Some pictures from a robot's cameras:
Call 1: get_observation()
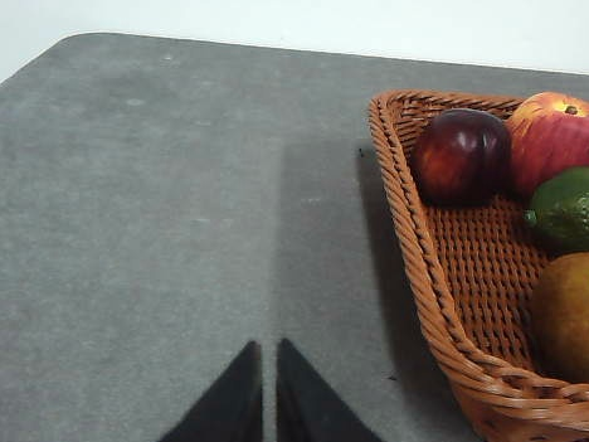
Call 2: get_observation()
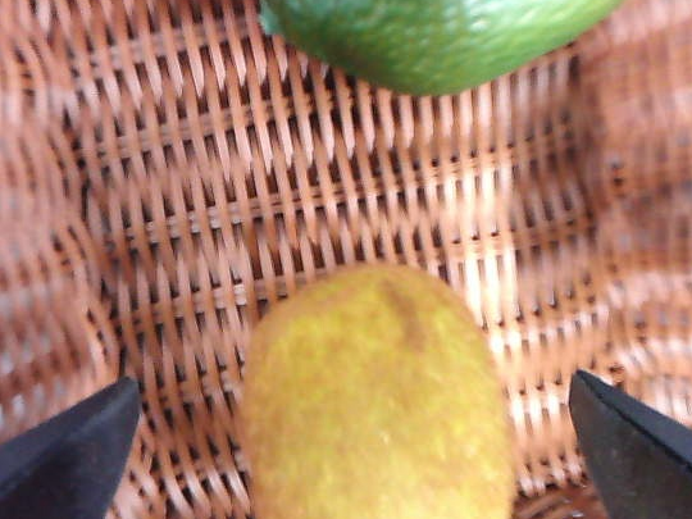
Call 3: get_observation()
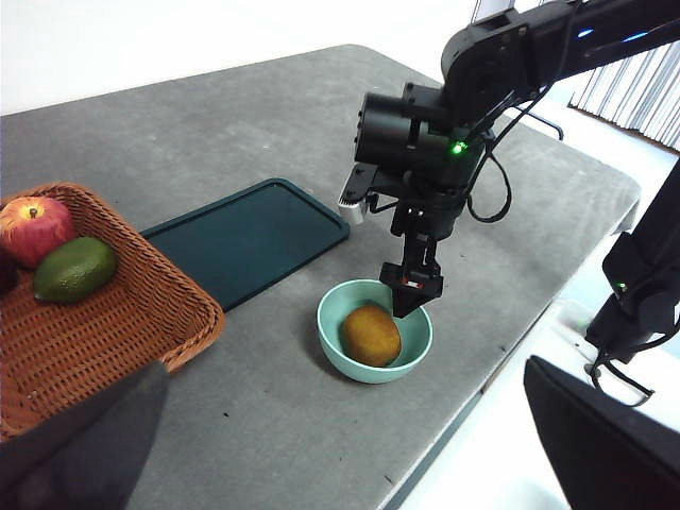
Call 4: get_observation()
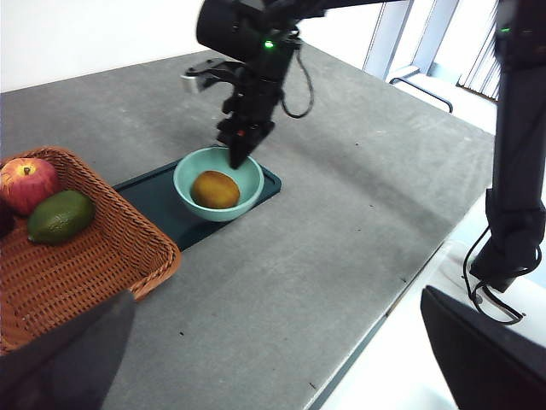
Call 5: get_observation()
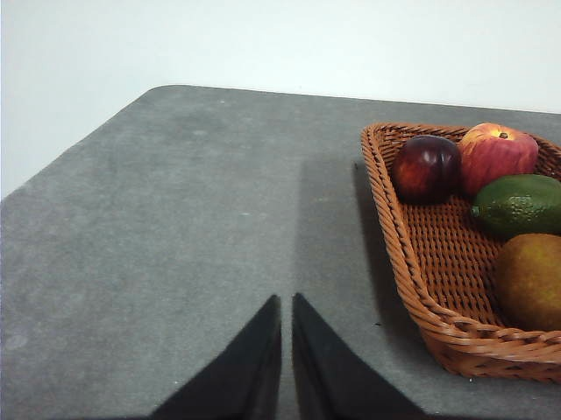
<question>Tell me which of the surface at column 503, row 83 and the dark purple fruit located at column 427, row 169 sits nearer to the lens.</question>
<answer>That's the dark purple fruit located at column 427, row 169.</answer>
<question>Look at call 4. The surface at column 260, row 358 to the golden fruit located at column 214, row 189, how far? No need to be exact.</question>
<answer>That's roughly 25 centimeters.</answer>
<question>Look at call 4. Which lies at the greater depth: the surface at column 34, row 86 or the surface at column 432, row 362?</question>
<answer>The surface at column 34, row 86 is the farther one.</answer>
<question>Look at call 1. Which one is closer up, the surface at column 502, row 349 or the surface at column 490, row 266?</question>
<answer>The surface at column 502, row 349, it seems.</answer>
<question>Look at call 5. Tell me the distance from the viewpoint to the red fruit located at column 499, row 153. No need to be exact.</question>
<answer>Depth: 36 centimeters.</answer>
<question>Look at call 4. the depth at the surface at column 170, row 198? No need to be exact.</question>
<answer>The surface at column 170, row 198 sits about 60 centimeters away.</answer>
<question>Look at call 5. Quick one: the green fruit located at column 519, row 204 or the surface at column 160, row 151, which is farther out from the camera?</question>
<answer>The surface at column 160, row 151 is further away.</answer>
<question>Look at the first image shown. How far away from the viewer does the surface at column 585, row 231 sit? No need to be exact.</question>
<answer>Somewhere near 33 centimeters.</answer>
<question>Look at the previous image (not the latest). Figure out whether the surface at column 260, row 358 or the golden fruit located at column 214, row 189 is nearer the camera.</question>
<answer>Going with the surface at column 260, row 358.</answer>
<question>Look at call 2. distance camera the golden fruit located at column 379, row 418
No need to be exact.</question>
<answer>11 centimeters.</answer>
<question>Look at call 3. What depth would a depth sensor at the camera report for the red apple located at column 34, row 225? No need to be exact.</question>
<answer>Roughly 48 centimeters.</answer>
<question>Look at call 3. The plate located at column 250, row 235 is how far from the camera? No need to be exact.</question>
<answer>63 centimeters or so.</answer>
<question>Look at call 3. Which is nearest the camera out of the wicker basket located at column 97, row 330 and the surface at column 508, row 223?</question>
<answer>It looks like the wicker basket located at column 97, row 330 is nearer.</answer>
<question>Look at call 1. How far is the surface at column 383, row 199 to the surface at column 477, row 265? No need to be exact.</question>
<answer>Close to 9 centimeters.</answer>
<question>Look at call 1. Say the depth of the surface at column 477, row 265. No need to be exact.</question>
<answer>Somewhere near 34 centimeters.</answer>
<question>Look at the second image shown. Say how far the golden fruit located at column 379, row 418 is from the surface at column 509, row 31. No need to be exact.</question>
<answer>Roughly 7 centimeters.</answer>
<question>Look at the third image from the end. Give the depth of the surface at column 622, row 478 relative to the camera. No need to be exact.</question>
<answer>8 centimeters or so.</answer>
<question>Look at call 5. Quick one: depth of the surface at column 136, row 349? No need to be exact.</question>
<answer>About 24 centimeters.</answer>
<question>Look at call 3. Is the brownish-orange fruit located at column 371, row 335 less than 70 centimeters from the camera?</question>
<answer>yes</answer>
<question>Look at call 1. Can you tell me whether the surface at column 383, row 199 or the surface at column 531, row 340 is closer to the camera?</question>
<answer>The surface at column 531, row 340 is the nearer one.</answer>
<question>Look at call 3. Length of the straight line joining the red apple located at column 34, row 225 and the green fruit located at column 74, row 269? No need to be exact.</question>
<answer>Straight line: 6 centimeters.</answer>
